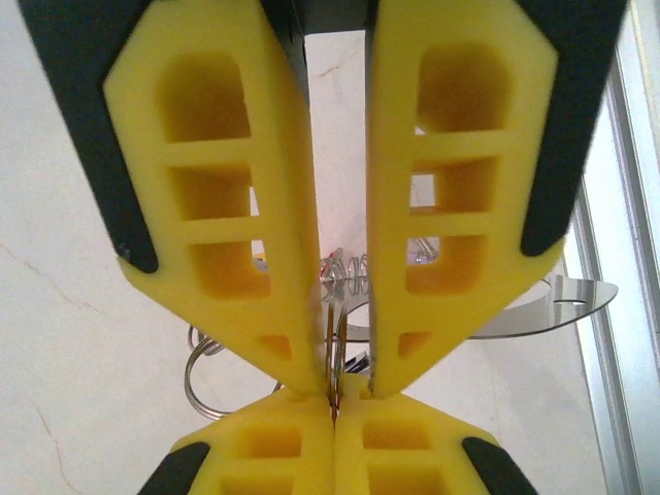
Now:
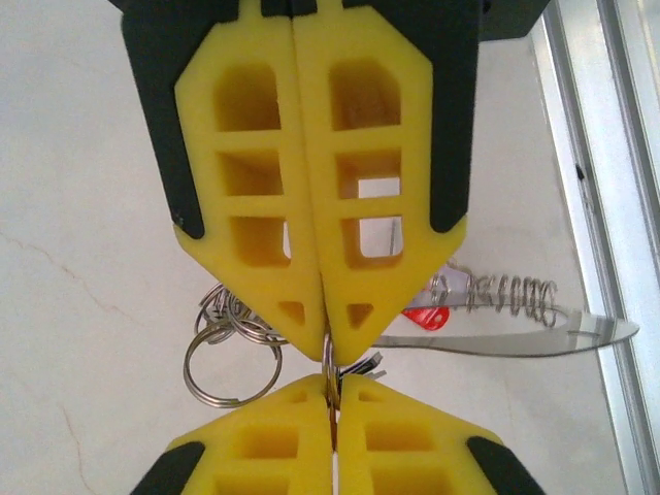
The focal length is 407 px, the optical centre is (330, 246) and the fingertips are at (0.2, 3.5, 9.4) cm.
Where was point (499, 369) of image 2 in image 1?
[484, 350]
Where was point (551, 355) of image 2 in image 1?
[534, 332]
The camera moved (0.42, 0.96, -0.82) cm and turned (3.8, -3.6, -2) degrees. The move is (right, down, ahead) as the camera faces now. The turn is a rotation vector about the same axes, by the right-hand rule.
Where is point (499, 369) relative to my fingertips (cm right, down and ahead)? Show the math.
In image 1: (484, 350)
Lens distortion: small
Without the rotation = (484, 350) rotated by (-3.8, 3.6, 2) degrees = (513, 389)
Disparity in y = 389 - 369 = 20 px
Pixels from centre = 389 - 246 = 143 px
Depth = (focal length * move down - pixels from centre * move ahead) / disparity = (407 * 0.96 - 143 * (-0.82)) / 20 = (390.72 - (-117.26)) / 20 = 507.98 / 20 = 25.4 cm
Right of the camera = (x - centre x) * depth / focal length = (499 - 330) * 25.4 / 407 = 10.5 cm
Down from the camera = (y - centre y) * depth / focal length = (369 - 246) * 25.4 / 407 = 7.7 cm
From the fingertips = (right, down, depth) - fingertips = (10.5, 7.7, 25.4) - (0.2, 3.5, 9.4) = (10.3, 4.2, 16.0) cm
Between the fingers? no
